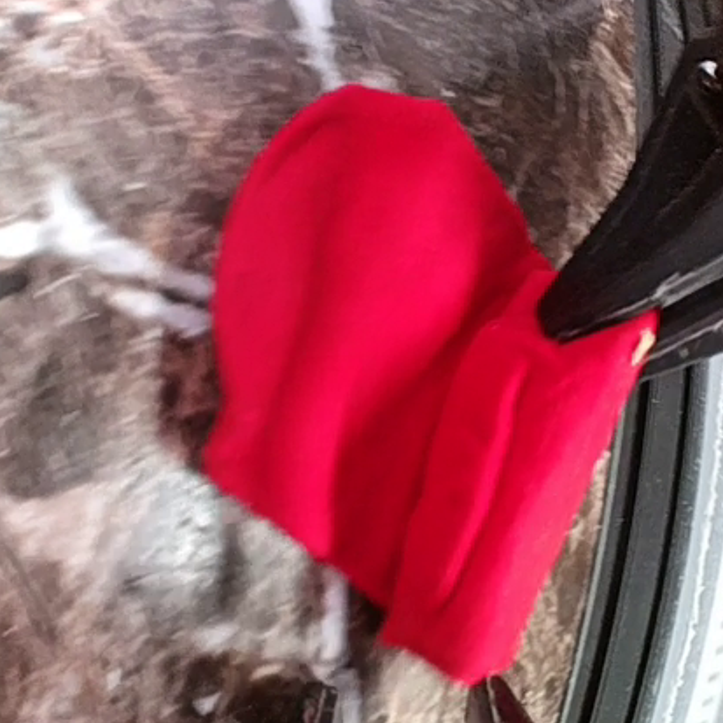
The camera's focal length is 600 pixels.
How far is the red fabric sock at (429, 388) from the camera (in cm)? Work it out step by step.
Real span ≈ 7.2 cm
Endpoints: (233, 202), (570, 521)
Span in pixels = √((570 - 233)² + (521 - 202)²) = 464 px
Distance = focal length × real span / span in pixels = 600 × 7.2 / 464 = 9.3 cm
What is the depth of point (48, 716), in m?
0.07
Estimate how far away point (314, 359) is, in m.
0.09
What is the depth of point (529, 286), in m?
0.11
